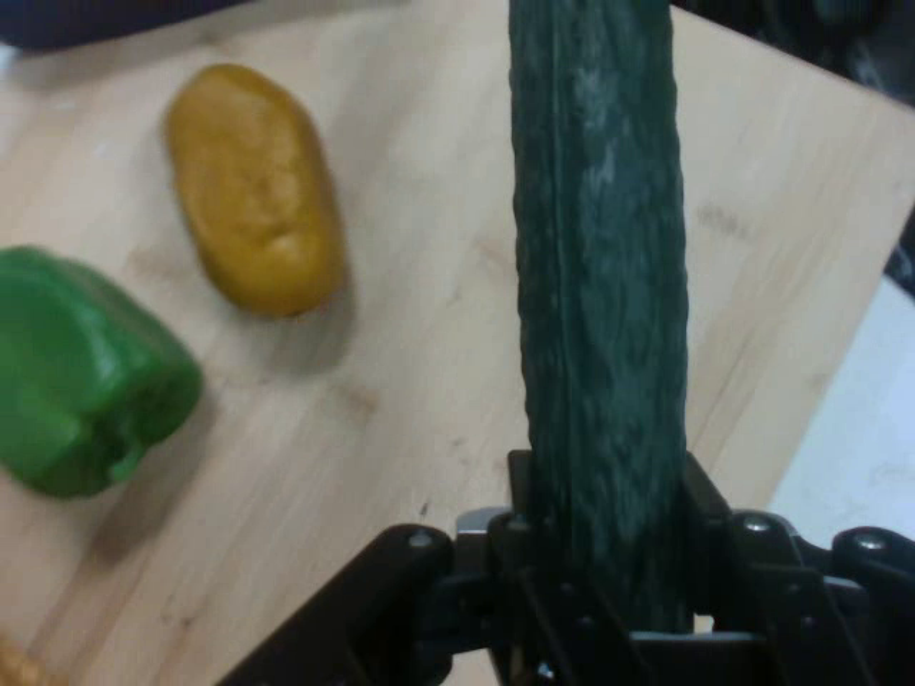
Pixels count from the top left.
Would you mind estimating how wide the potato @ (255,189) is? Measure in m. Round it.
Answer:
about 0.05 m
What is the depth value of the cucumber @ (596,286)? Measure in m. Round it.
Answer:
about 0.14 m
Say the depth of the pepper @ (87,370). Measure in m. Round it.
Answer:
about 0.28 m
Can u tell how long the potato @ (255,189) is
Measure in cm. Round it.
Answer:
about 9 cm
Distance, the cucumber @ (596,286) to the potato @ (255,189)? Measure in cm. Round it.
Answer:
about 18 cm
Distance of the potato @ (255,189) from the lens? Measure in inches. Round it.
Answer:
about 11 in
